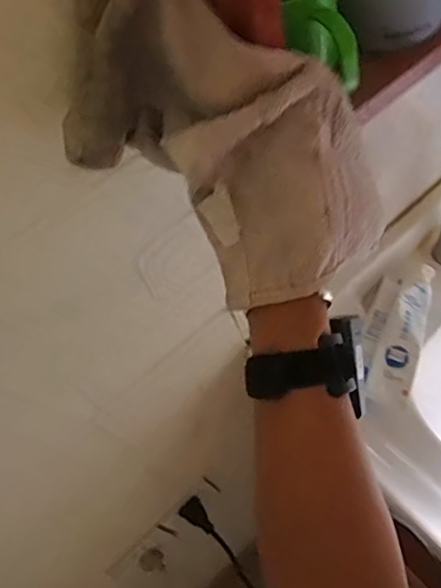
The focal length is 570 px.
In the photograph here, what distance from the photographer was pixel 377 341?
2.138 feet

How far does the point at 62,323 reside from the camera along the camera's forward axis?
17.85 inches

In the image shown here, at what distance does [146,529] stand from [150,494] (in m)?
0.06

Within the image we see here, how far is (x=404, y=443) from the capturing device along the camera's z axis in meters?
0.59

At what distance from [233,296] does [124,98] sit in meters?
0.12

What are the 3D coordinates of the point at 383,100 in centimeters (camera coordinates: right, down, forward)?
(10.6, -12.3, 34.8)

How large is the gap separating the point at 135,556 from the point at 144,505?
82mm

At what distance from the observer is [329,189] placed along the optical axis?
0.995 ft

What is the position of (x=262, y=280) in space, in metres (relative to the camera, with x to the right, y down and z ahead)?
(0.026, -0.007, 0.322)

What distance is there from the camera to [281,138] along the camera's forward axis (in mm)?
285

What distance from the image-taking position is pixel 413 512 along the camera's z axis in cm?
53.9

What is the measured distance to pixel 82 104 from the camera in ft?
0.97

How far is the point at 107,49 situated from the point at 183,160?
0.06 meters

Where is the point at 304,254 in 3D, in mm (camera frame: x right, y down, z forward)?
(49, -21, 311)

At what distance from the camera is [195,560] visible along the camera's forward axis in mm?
841

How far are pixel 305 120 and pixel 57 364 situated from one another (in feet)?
0.96

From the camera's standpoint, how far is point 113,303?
1.554 ft

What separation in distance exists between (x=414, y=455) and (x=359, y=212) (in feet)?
1.20
